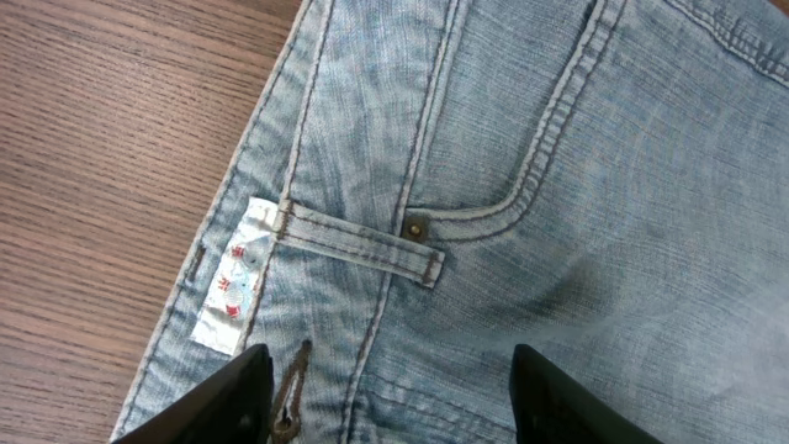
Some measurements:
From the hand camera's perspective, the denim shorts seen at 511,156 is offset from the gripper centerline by 2.9 centimetres up.
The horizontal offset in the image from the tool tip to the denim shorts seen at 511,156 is 4.4 centimetres to the right.
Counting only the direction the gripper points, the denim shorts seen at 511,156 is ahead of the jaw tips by 7.4 centimetres.
